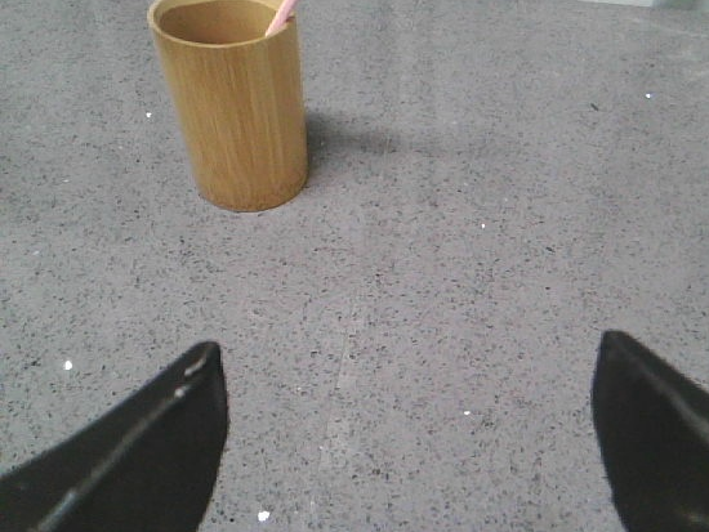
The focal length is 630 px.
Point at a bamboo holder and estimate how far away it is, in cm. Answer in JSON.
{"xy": [233, 77], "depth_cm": 35.5}
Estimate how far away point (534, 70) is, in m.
0.58
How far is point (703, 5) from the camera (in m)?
0.71
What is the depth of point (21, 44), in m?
0.56
